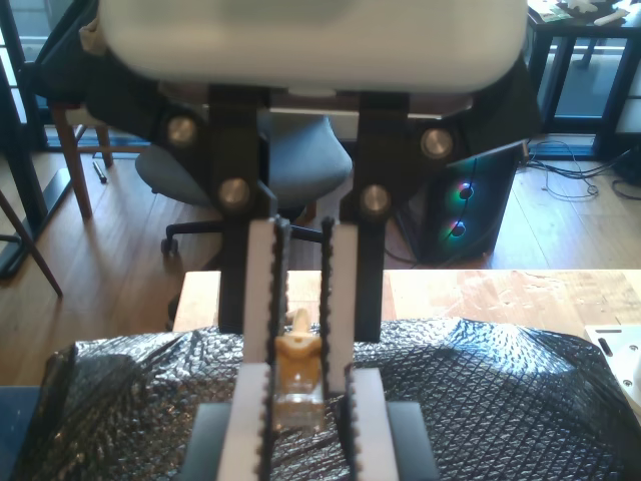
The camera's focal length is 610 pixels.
The distance between the camera and the office chair at <299, 160> comes out to 54.2 inches.
The distance between the lens and the spot at <602, 454> is 17.9 inches.
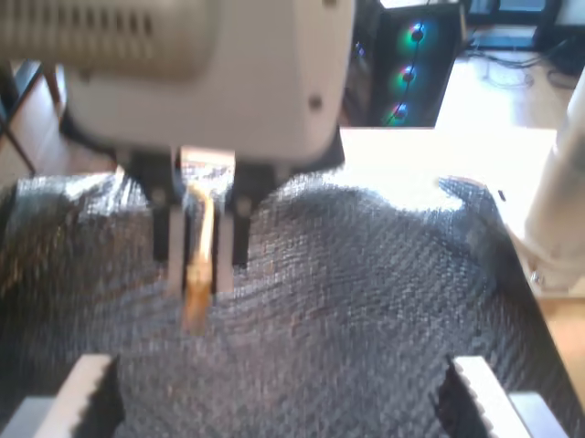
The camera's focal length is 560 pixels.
The distance between the camera and the spot at <10, 250> comes out to 18.9 inches.
The distance between the lens and the spot at <39, 163> is 66.4 inches.
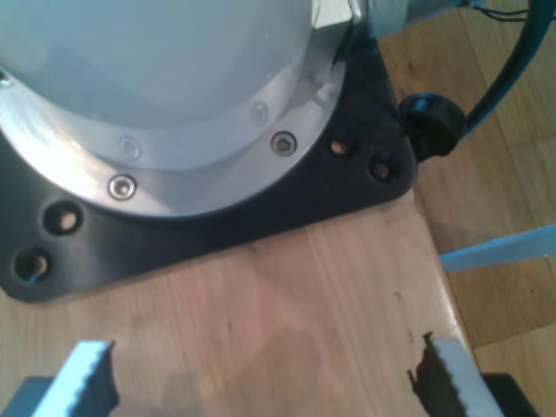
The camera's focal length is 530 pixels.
The distance between the camera and the wooden counter at <287, 313> comes out to 7.3 inches.
The distance between the lens and the spot at <300, 199> is 7.4 inches.
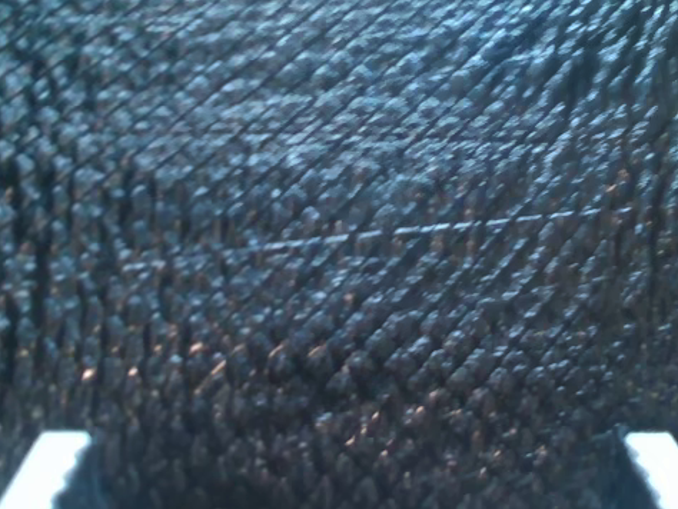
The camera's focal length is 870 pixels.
The distance between the camera and the black bubble-textured mat at <345, 193> comes out to 11.3 inches.
The distance between the lens and the spot at <149, 133> is 11.2 inches.
